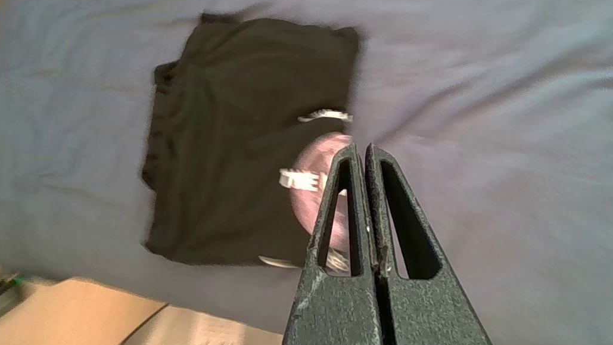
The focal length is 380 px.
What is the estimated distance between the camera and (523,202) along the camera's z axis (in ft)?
1.243

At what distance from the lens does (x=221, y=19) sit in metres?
0.525

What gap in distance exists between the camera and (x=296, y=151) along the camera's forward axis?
1.454ft

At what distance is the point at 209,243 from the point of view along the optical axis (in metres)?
0.444

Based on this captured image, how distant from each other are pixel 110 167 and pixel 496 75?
479 millimetres

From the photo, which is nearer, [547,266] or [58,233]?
[547,266]

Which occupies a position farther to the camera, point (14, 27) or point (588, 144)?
point (14, 27)

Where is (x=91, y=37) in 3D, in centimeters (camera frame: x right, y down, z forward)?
(-31.2, -19.6, 57.3)

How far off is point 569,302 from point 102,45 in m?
0.660

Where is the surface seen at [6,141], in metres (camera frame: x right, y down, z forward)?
(-0.409, -0.043, 0.549)

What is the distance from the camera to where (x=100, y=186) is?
49.9cm

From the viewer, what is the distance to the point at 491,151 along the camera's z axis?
39.6 centimetres

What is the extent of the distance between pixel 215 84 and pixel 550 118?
1.256 feet

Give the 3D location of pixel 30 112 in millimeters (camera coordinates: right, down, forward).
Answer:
(-388, -84, 562)

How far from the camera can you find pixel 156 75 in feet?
1.695

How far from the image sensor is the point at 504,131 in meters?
0.396

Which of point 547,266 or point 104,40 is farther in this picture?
point 104,40

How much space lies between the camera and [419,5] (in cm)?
47.3

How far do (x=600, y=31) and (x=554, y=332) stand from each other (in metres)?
0.326

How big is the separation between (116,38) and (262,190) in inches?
13.09

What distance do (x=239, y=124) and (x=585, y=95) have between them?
1.251ft
